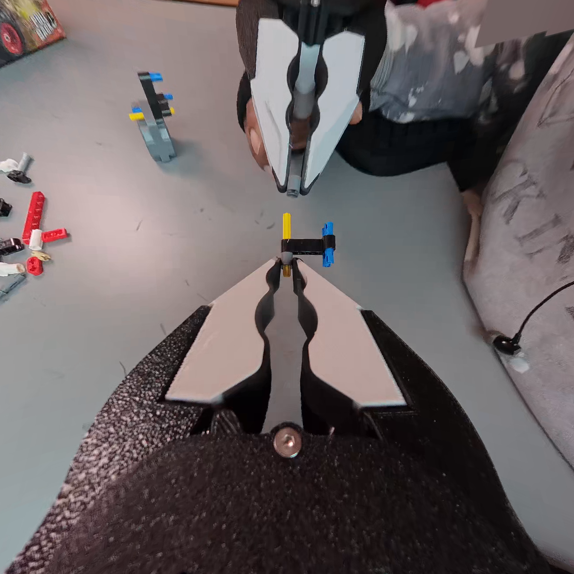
**Question:** I need to know which of the worktop at column 186, row 248 and the grey connector at column 293, row 188 is farther from the camera.
**Answer:** For the worktop at column 186, row 248 versus the grey connector at column 293, row 188, the deeper object is the worktop.

**Question:** How much extra depth does the surface at column 126, row 95 have over the surface at column 101, row 406?
**Answer:** Compared with the surface at column 101, row 406, the surface at column 126, row 95 is farther from the lens by 14.2 centimetres.

**Question:** hey which is further back, the surface at column 21, row 462 or the surface at column 551, row 296
**Answer:** From the camera's viewpoint, the farther of the surface at column 21, row 462 and the surface at column 551, row 296 is the surface at column 551, row 296.

**Question:** Can you tell if the black beam at column 302, row 246 is more than 28 centimetres away from the camera?
**Answer:** no

